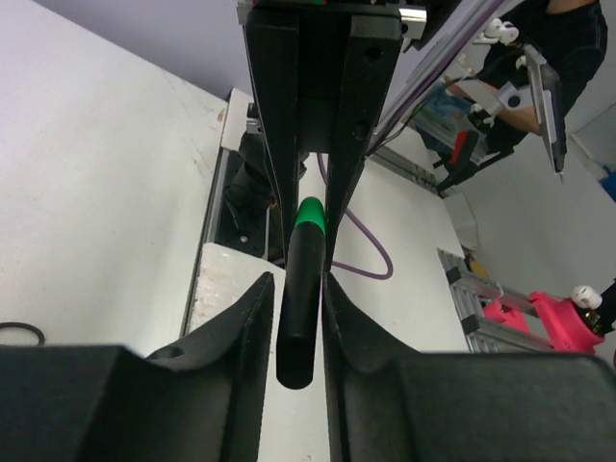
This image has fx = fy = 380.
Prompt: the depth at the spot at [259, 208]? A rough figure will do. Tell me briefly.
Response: Roughly 54 cm.

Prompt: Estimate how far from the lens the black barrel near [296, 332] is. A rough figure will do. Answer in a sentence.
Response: It's 12 cm away.

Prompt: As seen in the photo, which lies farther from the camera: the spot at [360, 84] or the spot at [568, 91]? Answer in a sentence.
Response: My answer is the spot at [568, 91].

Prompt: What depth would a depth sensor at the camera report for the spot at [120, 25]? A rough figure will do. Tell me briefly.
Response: 64 cm or so.

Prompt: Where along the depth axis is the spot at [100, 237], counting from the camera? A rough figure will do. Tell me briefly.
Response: About 41 cm from the camera.

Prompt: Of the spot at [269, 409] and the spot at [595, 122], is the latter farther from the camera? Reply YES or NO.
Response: YES

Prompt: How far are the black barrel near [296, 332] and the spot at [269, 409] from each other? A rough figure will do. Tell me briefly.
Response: Just about 32 cm.

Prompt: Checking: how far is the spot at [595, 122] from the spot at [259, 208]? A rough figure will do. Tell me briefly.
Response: About 294 cm.

